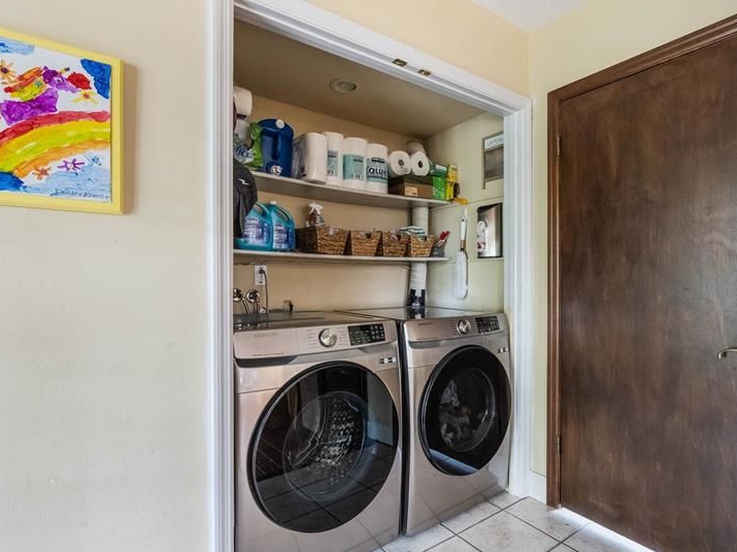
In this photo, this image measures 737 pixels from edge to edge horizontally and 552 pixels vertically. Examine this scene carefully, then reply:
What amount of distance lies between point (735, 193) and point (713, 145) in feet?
0.65

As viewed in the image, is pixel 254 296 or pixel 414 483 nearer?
pixel 414 483

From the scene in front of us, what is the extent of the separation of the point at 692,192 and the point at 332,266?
181cm

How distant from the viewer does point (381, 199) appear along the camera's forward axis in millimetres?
2431

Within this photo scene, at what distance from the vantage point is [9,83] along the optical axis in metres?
1.07

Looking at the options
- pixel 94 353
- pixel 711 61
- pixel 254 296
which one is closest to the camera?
pixel 94 353

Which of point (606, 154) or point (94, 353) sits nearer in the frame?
point (94, 353)

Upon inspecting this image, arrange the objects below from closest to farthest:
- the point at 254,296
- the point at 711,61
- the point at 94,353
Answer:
the point at 94,353
the point at 711,61
the point at 254,296

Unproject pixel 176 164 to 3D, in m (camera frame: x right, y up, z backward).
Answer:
(-0.55, 0.32, -1.28)

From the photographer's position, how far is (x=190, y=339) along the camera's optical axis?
4.20ft

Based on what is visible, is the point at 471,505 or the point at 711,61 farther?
the point at 471,505

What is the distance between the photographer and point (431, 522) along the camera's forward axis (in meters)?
1.84

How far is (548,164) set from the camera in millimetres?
1995

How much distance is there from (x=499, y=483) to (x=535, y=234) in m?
1.32

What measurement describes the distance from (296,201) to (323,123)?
55cm

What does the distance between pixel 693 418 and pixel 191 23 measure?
86.7 inches

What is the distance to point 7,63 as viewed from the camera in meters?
1.07

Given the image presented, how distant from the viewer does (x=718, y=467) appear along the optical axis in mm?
1413

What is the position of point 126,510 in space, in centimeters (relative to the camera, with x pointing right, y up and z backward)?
(-66, -65, -120)

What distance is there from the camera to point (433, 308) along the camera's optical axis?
8.47 ft

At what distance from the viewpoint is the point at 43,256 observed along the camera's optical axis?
112 centimetres

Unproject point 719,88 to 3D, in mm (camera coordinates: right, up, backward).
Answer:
(1297, 691, -1426)

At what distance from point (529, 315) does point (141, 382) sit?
5.60 feet
